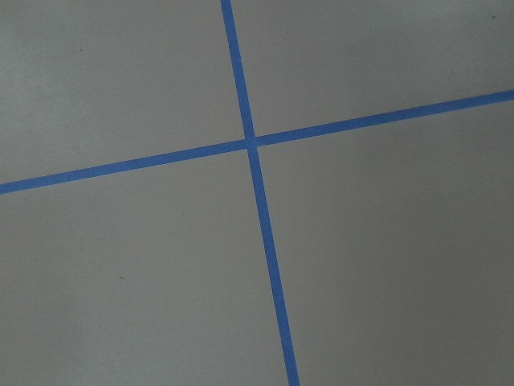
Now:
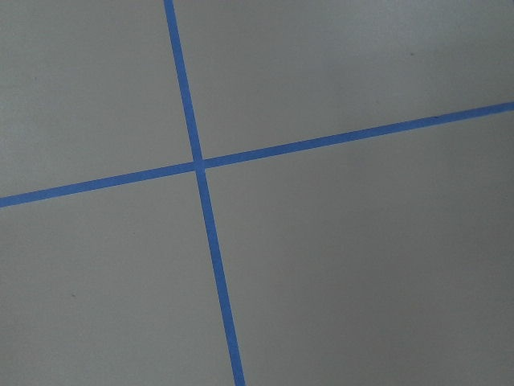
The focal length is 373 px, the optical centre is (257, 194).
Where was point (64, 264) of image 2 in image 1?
[112, 245]
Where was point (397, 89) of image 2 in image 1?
[475, 58]
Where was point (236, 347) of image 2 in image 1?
[289, 338]
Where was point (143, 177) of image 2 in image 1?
[192, 155]
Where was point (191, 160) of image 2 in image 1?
[243, 137]
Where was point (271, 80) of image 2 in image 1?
[330, 49]
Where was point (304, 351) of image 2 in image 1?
[363, 345]
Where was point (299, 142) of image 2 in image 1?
[361, 118]
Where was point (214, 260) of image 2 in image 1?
[267, 245]
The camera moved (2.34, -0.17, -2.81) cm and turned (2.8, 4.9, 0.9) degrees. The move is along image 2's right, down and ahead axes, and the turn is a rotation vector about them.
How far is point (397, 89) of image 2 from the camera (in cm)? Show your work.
Match in image 1: (475, 58)
Lens distortion: small
Without the rotation = (475, 58) rotated by (-2.8, -4.9, -0.9) degrees = (429, 81)
Shift in x = 429 - 397 = 32 px
Pixels from centre = 429 - 257 = 172 px
Depth = (focal length · move right - pixels from centre · move ahead) / shift = (373 · 2.34 - 172 · (-2.81)) / 32 = (872.82 - (-483.32)) / 32 = 1356.14 / 32 = 42.4 cm
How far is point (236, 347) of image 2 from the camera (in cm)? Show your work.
Match in image 1: (289, 338)
Lens distortion: small
Without the rotation = (289, 338) rotated by (-2.8, -4.9, -0.9) degrees = (260, 358)
Shift in x = 260 - 236 = 24 px
Pixels from centre = 260 - 257 = 3 px
Depth = (focal length · move right - pixels from centre · move ahead) / shift = (373 · 2.34 - 3 · (-2.81)) / 24 = (872.82 - (-8.43)) / 24 = 881.25 / 24 = 36.7 cm
